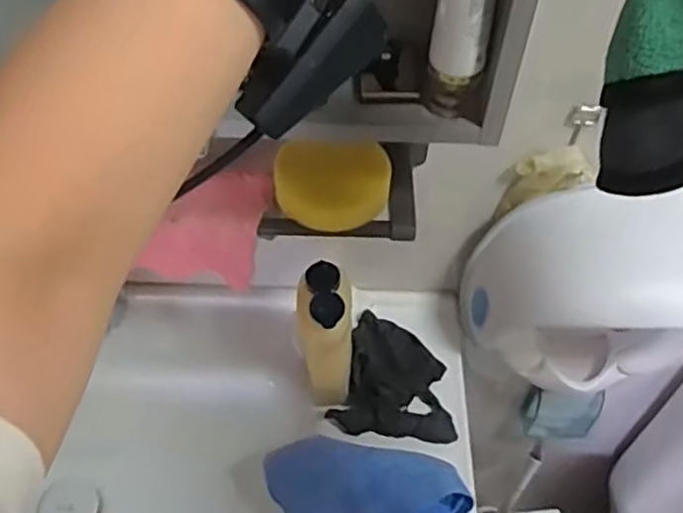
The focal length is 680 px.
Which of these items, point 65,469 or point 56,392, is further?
point 65,469

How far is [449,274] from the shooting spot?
0.831 meters

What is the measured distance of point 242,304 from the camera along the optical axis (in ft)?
2.788

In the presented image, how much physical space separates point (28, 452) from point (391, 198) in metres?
0.438

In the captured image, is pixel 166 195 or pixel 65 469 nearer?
pixel 166 195

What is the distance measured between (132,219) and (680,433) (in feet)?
3.479

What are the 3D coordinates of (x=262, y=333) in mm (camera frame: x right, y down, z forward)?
(-100, 98, 862)

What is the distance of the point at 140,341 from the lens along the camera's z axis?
81.5 cm

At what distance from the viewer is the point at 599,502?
1.301 m

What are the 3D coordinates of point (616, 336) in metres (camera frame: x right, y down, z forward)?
(0.364, 0.106, 0.896)

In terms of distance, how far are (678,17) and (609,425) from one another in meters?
1.183

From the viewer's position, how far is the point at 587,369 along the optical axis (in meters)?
0.921

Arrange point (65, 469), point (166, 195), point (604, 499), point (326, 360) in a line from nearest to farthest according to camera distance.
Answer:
point (166, 195) < point (326, 360) < point (65, 469) < point (604, 499)

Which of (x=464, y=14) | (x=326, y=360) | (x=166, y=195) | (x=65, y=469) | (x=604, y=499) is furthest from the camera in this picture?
(x=604, y=499)

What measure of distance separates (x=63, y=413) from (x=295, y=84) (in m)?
0.151

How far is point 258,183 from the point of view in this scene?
1.996 ft

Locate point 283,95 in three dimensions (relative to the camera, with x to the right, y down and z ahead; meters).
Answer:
(-0.024, -0.065, 0.275)

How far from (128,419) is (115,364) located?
7.3cm

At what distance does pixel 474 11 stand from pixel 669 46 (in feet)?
0.659

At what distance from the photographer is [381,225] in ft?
1.915

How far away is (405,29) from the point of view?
51.5 centimetres

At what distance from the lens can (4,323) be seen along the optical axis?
19.3 cm

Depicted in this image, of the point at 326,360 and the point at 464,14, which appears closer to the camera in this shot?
the point at 464,14
